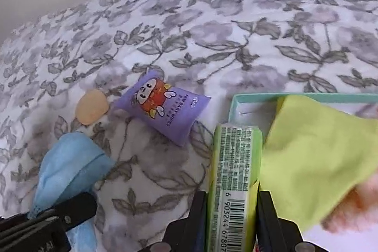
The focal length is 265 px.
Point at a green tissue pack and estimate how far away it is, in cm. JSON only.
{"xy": [233, 192], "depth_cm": 10.9}
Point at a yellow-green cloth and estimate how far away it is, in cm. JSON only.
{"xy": [318, 157], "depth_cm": 16.5}
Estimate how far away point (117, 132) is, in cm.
30.3
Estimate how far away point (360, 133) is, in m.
0.171
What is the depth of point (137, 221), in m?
0.241
